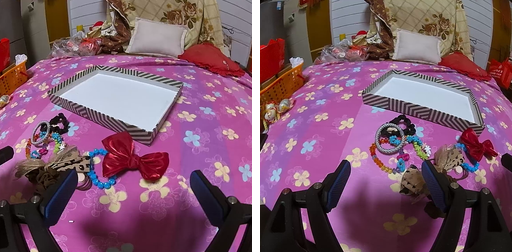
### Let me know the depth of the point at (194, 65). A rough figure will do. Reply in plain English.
The point at (194, 65) has a depth from the camera of 23 inches.

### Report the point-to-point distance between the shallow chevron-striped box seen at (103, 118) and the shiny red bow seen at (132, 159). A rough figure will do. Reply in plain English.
The distance from the shallow chevron-striped box seen at (103, 118) to the shiny red bow seen at (132, 159) is 4 inches.

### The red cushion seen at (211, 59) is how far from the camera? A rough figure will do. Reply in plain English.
The depth of the red cushion seen at (211, 59) is 22 inches.

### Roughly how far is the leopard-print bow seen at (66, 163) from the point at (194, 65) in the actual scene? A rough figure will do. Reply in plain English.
The vector from the leopard-print bow seen at (66, 163) to the point at (194, 65) has a length of 28 inches.

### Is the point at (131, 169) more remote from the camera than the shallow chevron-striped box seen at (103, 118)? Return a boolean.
False

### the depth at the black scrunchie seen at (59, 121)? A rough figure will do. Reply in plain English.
The black scrunchie seen at (59, 121) sits 11 inches from the camera.

